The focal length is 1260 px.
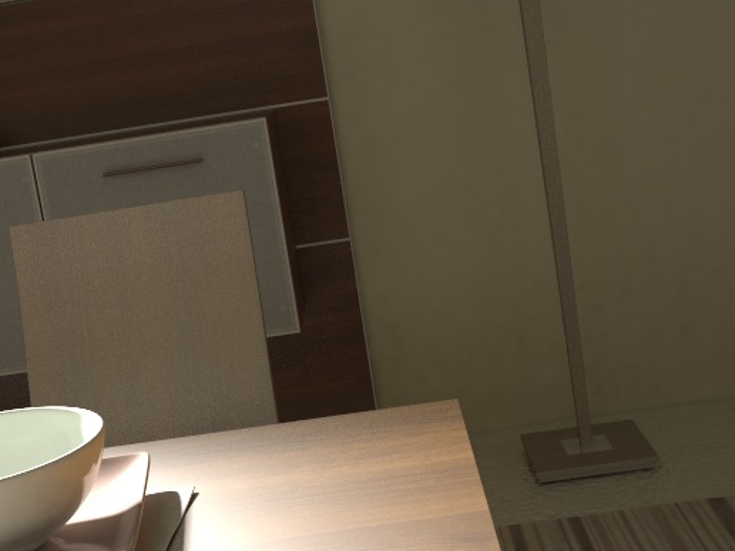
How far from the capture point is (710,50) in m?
3.55

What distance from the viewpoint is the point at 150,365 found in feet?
6.04

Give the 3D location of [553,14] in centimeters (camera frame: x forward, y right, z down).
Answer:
(352, 52, -73)

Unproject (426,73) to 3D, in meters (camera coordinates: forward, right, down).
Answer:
(3.55, 0.17, -0.57)

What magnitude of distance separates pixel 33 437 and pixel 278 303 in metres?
2.02

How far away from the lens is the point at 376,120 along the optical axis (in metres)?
3.57

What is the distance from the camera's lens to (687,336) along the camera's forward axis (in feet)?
12.2

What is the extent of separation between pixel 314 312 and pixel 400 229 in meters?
0.34

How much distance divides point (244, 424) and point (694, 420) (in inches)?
82.4

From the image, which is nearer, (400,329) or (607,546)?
(607,546)

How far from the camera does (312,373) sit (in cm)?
367

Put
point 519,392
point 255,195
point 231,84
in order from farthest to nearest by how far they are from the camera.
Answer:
1. point 519,392
2. point 231,84
3. point 255,195

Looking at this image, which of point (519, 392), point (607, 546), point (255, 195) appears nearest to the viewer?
point (607, 546)

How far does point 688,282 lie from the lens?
12.1 feet

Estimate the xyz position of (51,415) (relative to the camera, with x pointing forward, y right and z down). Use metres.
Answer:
(1.26, -0.32, 0.14)

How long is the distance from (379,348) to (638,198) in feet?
2.81

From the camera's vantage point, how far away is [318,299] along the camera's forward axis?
143 inches

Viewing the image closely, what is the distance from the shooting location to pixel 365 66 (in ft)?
11.6

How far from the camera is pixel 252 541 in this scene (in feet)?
3.75

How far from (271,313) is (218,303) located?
1431mm

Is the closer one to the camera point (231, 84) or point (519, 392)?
point (231, 84)

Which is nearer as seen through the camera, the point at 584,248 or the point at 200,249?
the point at 200,249

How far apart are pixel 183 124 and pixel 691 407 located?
5.47 feet
